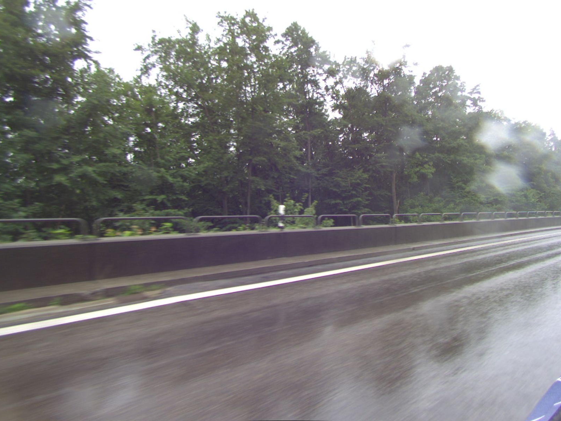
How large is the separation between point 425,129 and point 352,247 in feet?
114

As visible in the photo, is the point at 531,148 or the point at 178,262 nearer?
the point at 178,262

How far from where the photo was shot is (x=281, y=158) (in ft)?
76.9

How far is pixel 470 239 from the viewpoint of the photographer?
15080mm

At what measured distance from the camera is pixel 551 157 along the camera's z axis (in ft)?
191

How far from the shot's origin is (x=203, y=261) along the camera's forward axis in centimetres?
785

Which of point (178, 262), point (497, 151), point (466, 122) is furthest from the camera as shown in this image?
point (497, 151)

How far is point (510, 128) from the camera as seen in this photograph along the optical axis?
5059cm

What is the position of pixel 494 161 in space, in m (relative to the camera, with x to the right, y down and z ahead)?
(28.22, -6.15, 45.05)

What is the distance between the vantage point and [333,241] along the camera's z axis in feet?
34.8

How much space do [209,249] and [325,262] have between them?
3158 millimetres

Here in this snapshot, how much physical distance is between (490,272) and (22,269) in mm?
9338

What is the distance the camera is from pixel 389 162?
3378 centimetres

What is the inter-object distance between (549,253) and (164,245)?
38.9 feet

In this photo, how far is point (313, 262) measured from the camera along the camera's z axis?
9.02 metres

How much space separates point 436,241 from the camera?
13471mm

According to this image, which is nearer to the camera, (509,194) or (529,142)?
(509,194)

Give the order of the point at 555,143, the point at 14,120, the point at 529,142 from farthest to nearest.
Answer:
the point at 555,143 > the point at 529,142 > the point at 14,120

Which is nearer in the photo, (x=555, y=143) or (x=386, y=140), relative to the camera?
(x=386, y=140)

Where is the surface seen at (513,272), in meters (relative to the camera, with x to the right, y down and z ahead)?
(5.39, 1.38, 7.94)

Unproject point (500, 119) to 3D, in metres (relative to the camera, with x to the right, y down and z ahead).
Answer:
(35.20, -13.95, 54.55)

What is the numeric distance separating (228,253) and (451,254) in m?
7.26

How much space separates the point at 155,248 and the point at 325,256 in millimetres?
4422
